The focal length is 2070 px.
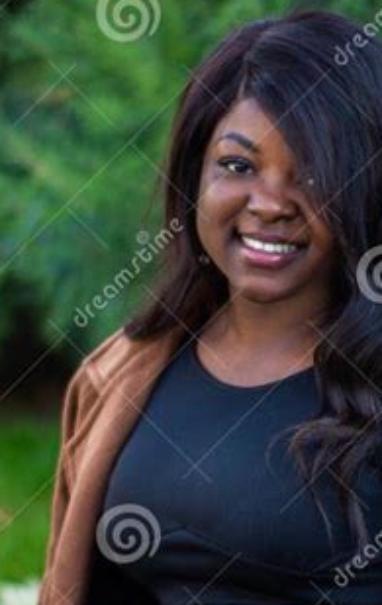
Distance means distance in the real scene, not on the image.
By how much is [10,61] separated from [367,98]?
403 centimetres

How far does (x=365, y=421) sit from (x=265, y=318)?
0.25 meters

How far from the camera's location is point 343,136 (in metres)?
2.57

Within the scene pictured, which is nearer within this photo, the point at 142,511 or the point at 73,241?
the point at 142,511

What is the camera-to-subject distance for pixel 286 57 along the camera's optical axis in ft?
8.59

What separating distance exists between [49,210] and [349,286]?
3.14m

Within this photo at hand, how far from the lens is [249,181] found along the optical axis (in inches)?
103

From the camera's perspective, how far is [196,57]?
209 inches

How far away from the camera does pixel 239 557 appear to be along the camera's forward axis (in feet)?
8.32

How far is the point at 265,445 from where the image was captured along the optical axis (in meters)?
2.57

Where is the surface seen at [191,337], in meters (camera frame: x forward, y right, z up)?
(2.83, 0.00, -0.05)

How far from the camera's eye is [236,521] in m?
2.53

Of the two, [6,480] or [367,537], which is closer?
[367,537]

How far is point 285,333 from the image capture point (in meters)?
2.69

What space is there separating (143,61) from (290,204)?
109 inches

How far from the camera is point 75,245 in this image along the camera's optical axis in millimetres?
5649

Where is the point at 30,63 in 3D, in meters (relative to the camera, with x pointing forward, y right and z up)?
(6.35, -0.49, 0.72)

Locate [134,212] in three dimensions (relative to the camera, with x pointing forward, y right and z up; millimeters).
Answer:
(5406, -147, 233)

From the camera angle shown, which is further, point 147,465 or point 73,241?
point 73,241

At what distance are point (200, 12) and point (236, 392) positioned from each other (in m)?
2.82

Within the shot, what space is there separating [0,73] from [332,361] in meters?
4.15
